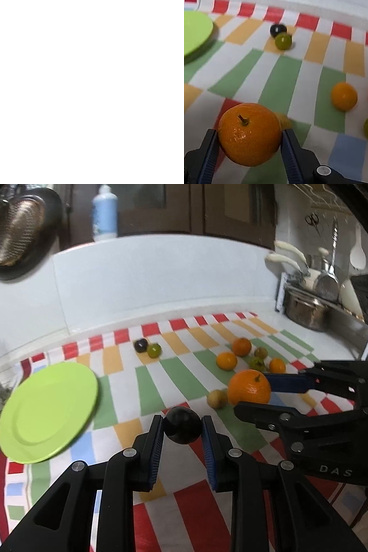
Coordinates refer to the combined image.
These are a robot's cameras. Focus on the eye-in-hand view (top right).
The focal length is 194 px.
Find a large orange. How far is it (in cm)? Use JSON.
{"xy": [251, 133], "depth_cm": 10.1}
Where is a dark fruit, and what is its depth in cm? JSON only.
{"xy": [277, 29], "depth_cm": 32.9}
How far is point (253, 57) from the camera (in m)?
0.302
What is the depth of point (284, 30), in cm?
32.9
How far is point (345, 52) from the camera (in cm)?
31.2
